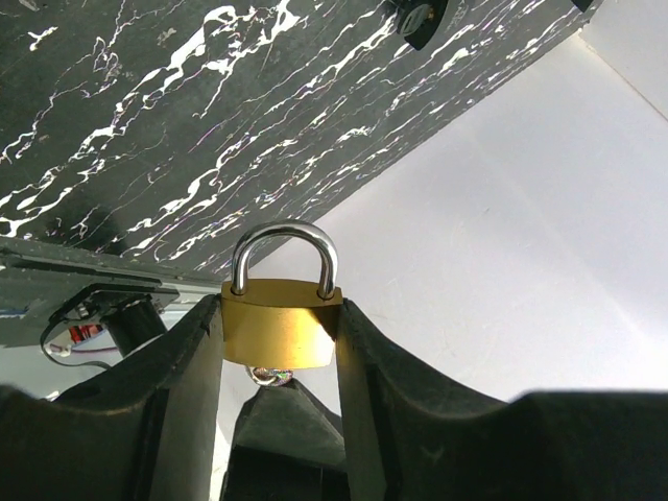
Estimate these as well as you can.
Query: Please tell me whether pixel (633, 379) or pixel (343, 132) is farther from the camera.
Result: pixel (633, 379)
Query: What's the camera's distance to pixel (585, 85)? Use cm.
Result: 78.3
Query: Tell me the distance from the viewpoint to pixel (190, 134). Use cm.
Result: 32.9
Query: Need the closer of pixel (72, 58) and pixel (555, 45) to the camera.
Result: pixel (72, 58)
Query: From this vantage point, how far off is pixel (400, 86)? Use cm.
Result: 50.4
